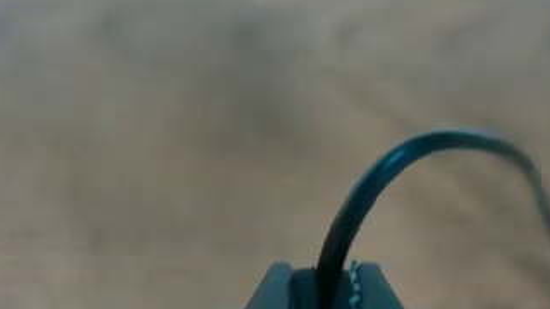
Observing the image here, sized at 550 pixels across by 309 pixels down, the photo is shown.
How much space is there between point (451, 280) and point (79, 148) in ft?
0.948

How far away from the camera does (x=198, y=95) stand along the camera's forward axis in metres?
0.442

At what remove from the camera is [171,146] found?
1.392ft

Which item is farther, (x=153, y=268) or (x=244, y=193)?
(x=244, y=193)

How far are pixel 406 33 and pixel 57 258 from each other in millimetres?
334

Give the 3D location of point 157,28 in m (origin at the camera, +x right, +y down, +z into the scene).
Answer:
(-0.095, -0.103, 0.458)

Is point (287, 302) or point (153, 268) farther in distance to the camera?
point (153, 268)

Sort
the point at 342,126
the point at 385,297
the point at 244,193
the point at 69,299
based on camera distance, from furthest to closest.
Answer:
the point at 342,126
the point at 244,193
the point at 69,299
the point at 385,297

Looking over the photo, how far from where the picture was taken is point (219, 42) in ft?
1.515

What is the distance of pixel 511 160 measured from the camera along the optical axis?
1.527 ft

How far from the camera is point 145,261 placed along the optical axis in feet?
1.290

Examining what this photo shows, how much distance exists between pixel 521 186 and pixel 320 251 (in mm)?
186

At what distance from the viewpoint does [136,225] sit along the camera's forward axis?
40.1cm

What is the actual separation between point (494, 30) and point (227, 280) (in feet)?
1.110

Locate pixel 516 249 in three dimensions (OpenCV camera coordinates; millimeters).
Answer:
(192, 76, 436)

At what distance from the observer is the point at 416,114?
1.533 ft

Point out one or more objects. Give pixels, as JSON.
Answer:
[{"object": "black cable", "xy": [433, 143]}]

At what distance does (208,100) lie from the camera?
44.2cm
